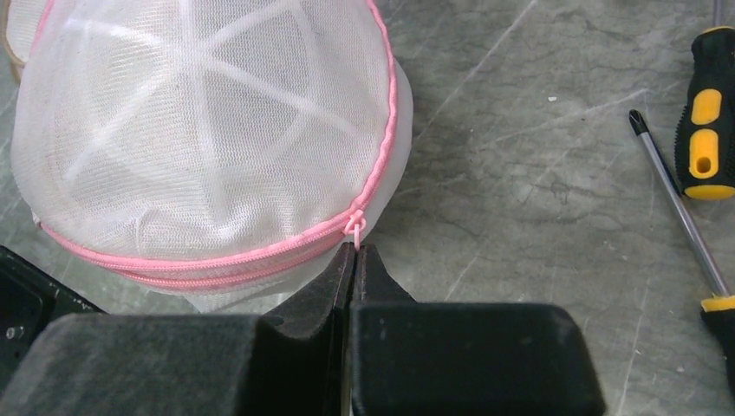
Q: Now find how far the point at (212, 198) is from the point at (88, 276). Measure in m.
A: 0.294 metres
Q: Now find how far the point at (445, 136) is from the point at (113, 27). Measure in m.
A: 0.173 metres
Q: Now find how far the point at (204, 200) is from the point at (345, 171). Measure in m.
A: 0.051 metres
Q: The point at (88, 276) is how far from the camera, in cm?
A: 33.2 centimetres
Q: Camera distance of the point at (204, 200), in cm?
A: 12.8 centimetres
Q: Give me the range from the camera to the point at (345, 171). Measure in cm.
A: 14.3 centimetres
